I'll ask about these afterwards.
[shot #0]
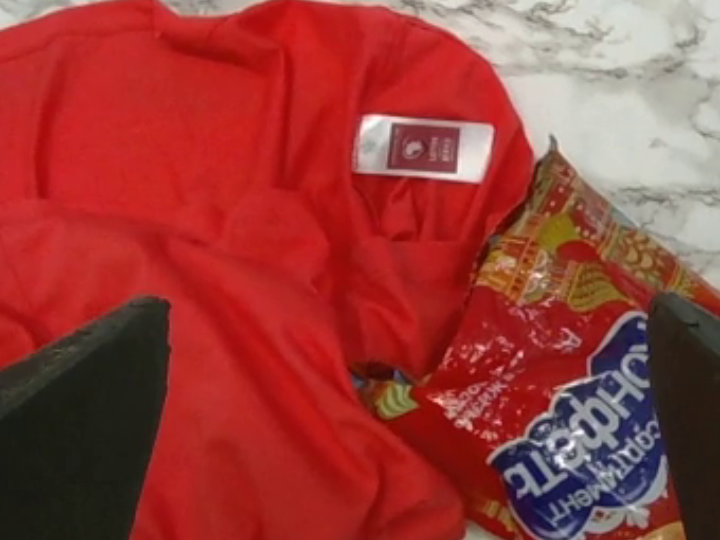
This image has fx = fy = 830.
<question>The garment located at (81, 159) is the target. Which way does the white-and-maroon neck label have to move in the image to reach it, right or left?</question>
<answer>Left</answer>
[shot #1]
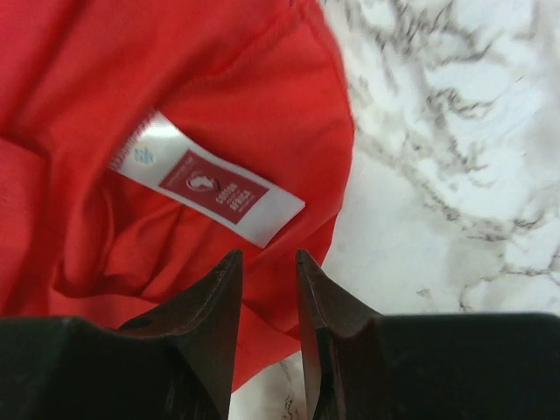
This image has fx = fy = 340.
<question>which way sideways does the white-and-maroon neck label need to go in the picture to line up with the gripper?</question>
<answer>Right</answer>
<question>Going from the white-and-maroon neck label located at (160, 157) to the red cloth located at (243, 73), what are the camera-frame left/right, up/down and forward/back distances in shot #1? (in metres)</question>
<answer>0.032 m to the right / 0.033 m up / 0.001 m forward</answer>
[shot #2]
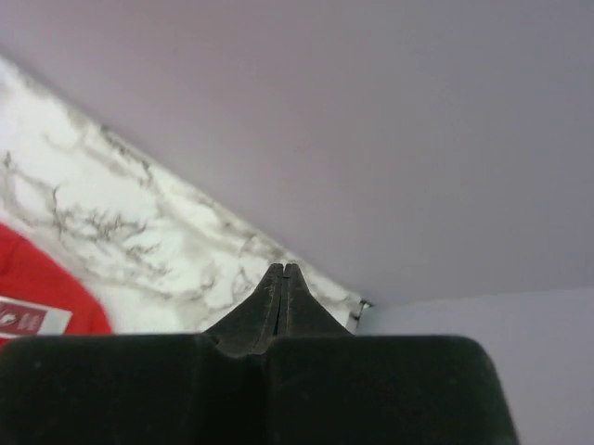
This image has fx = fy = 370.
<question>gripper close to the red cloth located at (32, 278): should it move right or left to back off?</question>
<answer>Right</answer>
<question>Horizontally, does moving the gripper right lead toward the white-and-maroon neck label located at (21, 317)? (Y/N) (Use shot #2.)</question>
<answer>N</answer>
